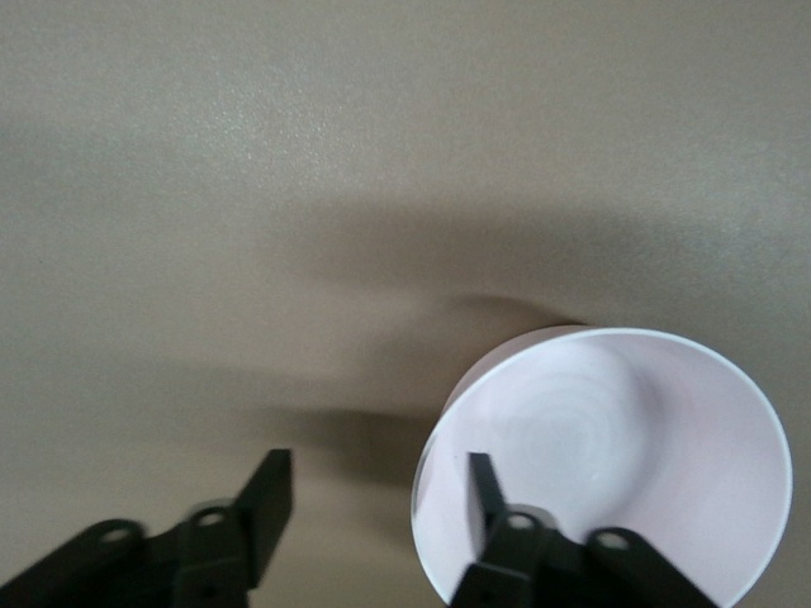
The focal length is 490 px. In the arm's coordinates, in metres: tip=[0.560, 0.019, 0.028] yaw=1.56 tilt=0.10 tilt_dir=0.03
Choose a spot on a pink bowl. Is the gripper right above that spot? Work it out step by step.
Pink bowl: pixel (608, 456)
Spot straight below the gripper: (383, 444)
Gap right in the picture ~ 0.091 m
Gap up in the picture ~ -0.005 m
Picture right, in the arm's axes = (cos(yaw), sin(yaw)) = (cos(1.56), sin(1.56)) = (0.011, 1.000)
Picture up, in the arm's axes = (-sin(yaw), cos(yaw)) = (-1.000, 0.011)
Move = gap right * picture right + gap up * picture up = 0.091 * (0.011, 1.000) + (-0.005) * (-1.000, 0.011) = (0.006, 0.091) m
Target = tip + move = (0.560, 0.019) + (0.006, 0.091) = (0.566, 0.110) m
Distance to move = sqrt(0.006**2 + 0.091**2) = 0.091 m
Lined up (within 0.02 m)? 0.091 >= 0.02, so no
